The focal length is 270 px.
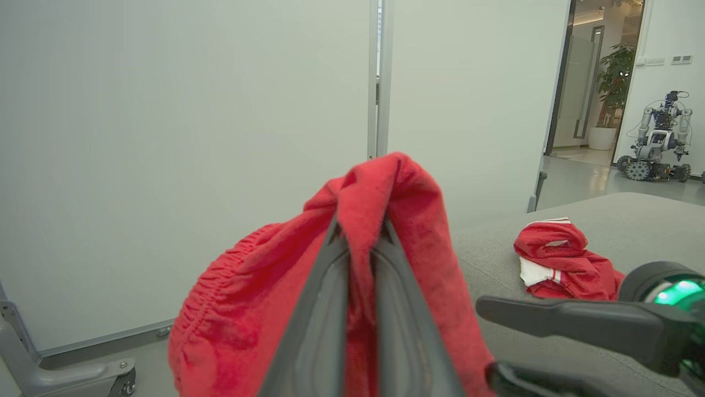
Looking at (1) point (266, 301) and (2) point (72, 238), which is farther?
(2) point (72, 238)

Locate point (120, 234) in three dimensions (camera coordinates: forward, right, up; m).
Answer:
(0.640, -0.574, -0.111)

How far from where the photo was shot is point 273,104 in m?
0.734

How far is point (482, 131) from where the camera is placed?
3.717 ft

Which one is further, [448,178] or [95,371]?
[448,178]

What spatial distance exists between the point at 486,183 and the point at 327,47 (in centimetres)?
90.4

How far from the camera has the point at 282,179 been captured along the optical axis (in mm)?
799

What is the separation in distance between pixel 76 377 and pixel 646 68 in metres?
5.063

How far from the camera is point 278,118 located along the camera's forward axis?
0.751m

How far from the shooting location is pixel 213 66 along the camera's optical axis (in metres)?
0.645

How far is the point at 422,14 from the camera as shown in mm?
871

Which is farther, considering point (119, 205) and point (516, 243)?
point (119, 205)

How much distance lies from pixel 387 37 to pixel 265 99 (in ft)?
1.410

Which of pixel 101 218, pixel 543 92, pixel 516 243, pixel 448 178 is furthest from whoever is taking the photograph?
pixel 543 92

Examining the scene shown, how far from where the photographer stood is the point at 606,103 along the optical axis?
4031 millimetres

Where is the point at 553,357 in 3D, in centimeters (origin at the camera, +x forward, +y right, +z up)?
(40.6, 31.3, -26.3)

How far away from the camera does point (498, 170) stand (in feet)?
4.087

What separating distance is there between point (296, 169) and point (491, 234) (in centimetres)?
56.0

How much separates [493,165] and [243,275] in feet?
4.296

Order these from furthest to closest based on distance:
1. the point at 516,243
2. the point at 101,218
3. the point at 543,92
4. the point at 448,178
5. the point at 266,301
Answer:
the point at 543,92, the point at 448,178, the point at 101,218, the point at 516,243, the point at 266,301

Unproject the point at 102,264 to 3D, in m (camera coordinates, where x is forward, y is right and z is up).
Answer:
(0.635, -0.621, -0.186)

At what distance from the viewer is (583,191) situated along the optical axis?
241.8 cm

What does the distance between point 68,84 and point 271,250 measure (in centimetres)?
74.4
